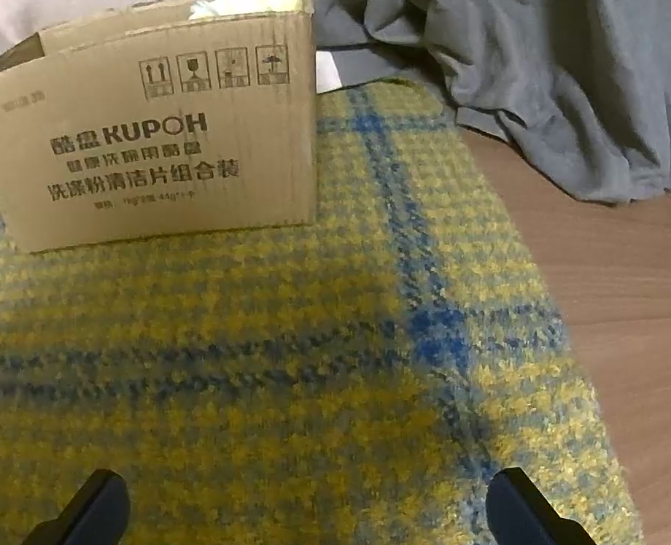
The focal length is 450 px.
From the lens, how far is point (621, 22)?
0.963 feet

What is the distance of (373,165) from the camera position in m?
0.374

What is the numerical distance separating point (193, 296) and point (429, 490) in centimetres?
17.5

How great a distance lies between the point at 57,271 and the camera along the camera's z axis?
28.4 centimetres

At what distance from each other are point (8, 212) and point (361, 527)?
1.008 feet

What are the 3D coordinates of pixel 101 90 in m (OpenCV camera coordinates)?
(-0.129, -0.109, 0.217)

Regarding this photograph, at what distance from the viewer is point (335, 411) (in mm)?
211

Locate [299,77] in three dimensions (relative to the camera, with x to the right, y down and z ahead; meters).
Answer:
(-0.018, -0.108, 0.232)

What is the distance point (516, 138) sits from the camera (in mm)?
411

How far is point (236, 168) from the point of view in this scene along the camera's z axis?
0.269 m

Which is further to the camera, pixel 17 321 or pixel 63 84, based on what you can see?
pixel 17 321

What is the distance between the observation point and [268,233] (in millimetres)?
307

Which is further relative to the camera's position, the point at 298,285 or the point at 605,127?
the point at 605,127

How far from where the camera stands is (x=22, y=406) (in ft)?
0.671

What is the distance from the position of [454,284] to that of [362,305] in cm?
6.2

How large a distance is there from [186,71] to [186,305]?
137mm

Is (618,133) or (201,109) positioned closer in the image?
(201,109)

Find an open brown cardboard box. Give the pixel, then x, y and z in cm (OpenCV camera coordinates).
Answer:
(154, 136), at (-10.5, -8.4, 24.6)
